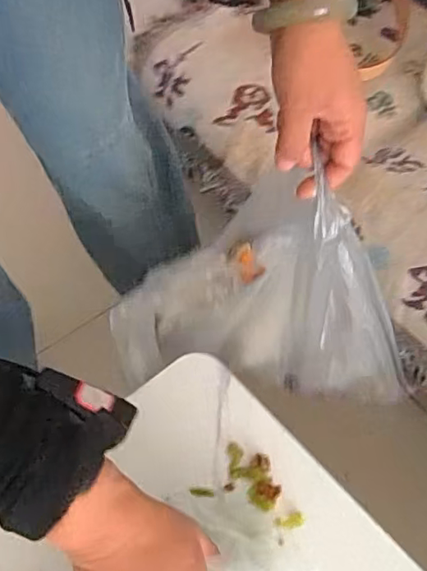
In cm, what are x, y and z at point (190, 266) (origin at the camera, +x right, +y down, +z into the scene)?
(-2.7, -1.8, 63.3)

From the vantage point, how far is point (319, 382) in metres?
0.660

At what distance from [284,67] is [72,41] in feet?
0.834

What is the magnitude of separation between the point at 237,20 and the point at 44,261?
0.608m

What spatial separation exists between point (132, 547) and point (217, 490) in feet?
0.535

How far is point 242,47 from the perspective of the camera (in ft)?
2.929

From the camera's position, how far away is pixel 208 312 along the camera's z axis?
61.8cm

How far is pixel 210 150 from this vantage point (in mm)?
830

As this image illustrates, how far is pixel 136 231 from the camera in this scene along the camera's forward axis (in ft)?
2.509

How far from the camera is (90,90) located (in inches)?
22.67

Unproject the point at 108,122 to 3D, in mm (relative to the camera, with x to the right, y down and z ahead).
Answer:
(-111, -169, 604)

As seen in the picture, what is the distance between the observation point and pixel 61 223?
3.987 feet

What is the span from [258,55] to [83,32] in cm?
41.1

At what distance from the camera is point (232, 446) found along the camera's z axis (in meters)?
0.505

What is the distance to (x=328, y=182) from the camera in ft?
1.394

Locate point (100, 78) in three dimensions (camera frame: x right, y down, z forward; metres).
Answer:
(-0.113, -0.204, 0.575)
